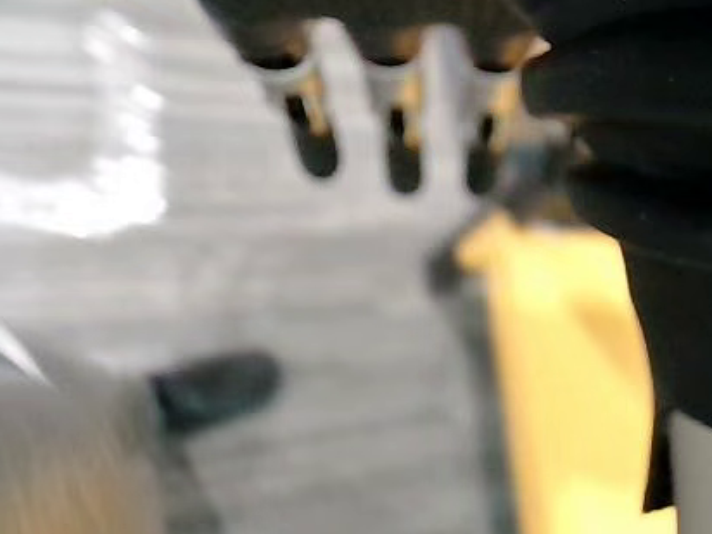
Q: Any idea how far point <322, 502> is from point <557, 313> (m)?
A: 0.29
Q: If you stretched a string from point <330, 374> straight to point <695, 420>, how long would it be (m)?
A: 0.50
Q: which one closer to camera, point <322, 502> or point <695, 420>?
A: point <695, 420>
